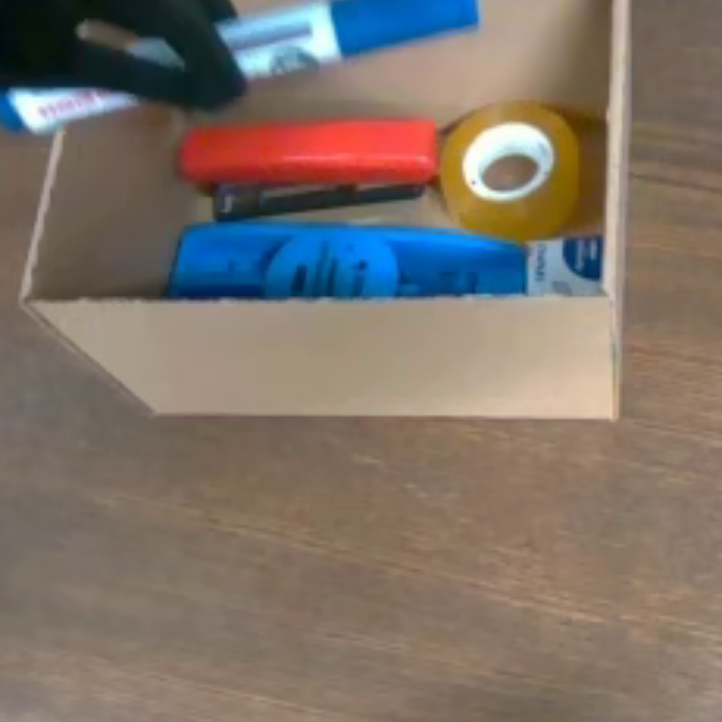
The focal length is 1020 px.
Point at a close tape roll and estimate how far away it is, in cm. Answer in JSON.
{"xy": [504, 207], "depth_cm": 40.3}
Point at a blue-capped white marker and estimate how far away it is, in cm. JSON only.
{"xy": [323, 29], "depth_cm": 27.9}
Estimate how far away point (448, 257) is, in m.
0.396
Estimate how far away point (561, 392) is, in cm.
36.5
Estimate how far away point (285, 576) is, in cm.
39.6
